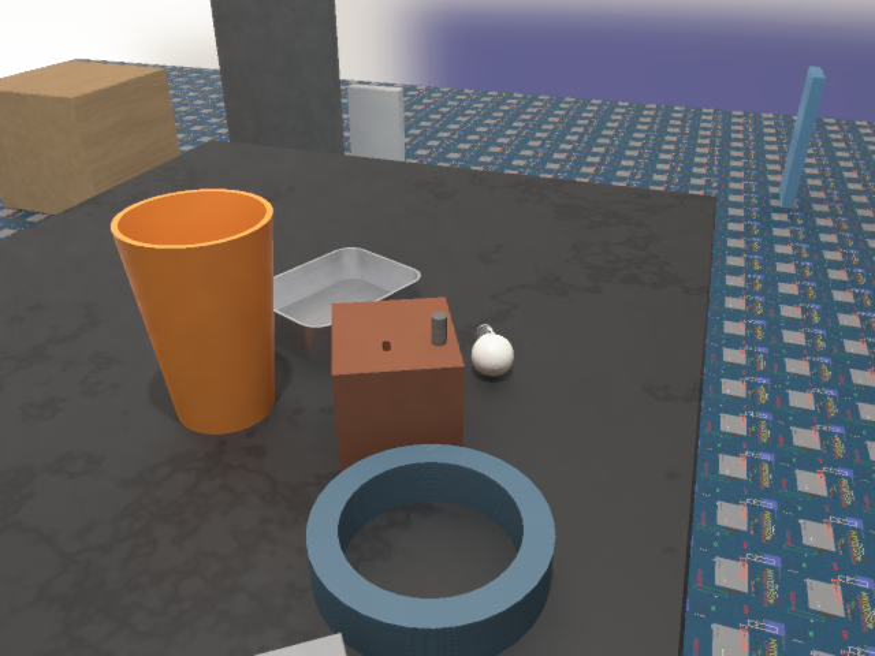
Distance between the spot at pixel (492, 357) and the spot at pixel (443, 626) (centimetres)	18.7 centimetres
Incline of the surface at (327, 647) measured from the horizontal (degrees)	0°
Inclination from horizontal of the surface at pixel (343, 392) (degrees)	90°
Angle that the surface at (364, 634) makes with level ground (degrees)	90°
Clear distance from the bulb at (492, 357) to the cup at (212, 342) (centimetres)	11.3 centimetres
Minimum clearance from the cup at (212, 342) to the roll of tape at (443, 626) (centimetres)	8.2 centimetres
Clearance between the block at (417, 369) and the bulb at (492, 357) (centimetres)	1.8 centimetres
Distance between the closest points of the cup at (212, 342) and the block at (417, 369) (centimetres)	3.0 centimetres
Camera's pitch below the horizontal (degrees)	30°
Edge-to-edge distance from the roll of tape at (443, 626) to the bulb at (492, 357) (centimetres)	8.7 centimetres
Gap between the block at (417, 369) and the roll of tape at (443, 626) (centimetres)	1.4 centimetres
